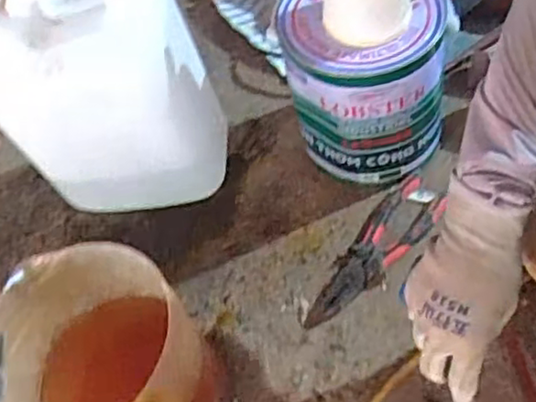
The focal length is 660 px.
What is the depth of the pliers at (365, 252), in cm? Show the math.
Opposite edges: (429, 190), (304, 328)
Physical size across the line of sight ≈ 19.1 cm
Size in pixels = √((429 - 304)² + (328 - 190)²) = 186 px
Depth = focal length × physical size / size in pixels = 660 × 19.1 / 186 = 67.8 cm
